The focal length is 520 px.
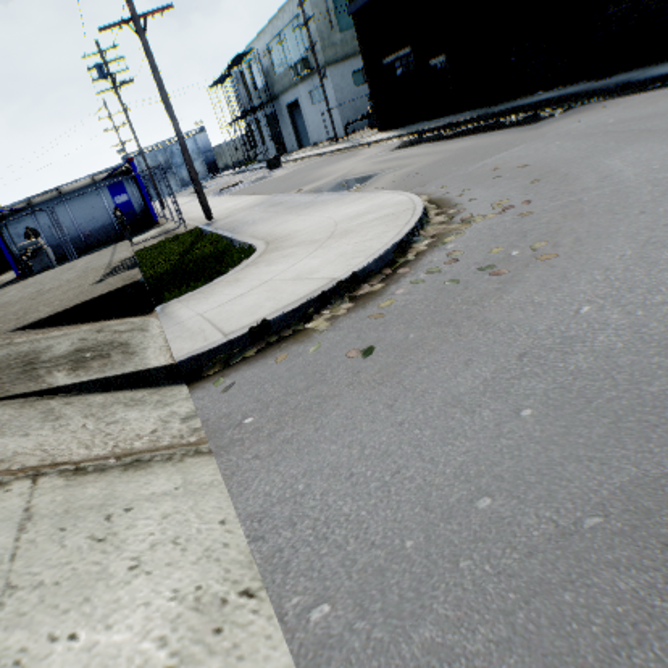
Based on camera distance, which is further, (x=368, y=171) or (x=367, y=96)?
(x=367, y=96)

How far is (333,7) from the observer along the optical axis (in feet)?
124

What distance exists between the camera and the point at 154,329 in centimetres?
655

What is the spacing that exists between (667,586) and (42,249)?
68.1 feet

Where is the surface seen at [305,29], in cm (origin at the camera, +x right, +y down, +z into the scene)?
(-230, -2158, 3893)

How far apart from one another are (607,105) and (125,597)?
14.8 meters

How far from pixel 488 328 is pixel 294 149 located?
49.8m

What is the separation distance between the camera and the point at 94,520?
285 cm

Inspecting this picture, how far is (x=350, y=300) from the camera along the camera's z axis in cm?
599

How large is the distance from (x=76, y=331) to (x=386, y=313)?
4.36 m

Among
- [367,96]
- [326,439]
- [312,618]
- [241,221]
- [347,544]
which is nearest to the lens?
[312,618]

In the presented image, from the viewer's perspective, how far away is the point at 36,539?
2653 mm

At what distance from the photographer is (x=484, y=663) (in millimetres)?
1843

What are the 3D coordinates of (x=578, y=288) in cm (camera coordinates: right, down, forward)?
(197, -35, 458)

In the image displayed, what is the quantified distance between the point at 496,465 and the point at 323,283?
3802 mm

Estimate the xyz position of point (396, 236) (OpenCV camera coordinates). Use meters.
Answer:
(0.79, -1.29, 7.26)

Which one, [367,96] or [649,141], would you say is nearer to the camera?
[649,141]

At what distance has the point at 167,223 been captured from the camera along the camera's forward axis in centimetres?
2248

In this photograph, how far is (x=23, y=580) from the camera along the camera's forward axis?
2.35m

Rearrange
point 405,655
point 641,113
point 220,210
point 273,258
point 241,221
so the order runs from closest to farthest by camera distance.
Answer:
1. point 405,655
2. point 273,258
3. point 641,113
4. point 241,221
5. point 220,210

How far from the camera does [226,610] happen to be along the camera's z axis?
2.24m

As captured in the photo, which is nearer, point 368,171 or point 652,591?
point 652,591

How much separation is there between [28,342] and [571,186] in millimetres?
7629
